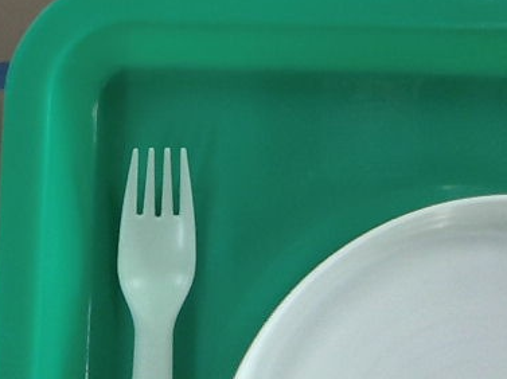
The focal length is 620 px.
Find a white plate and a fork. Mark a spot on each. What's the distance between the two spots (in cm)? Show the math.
White plate: pixel (461, 313), depth: about 20.1 cm
Fork: pixel (156, 260), depth: about 20.4 cm
Gap across the image: about 10.0 cm
Depth gap = 20.4 - 20.1 = 0.3 cm
Distance = sqrt(gap across the image^2 + depth gap^2) = sqrt(10.0^2 + 0.3^2) = 10.0 cm
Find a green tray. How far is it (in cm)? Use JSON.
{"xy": [335, 106], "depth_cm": 21.1}
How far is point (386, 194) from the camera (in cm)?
21.0
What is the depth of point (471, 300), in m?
0.201
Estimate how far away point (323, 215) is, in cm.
21.0
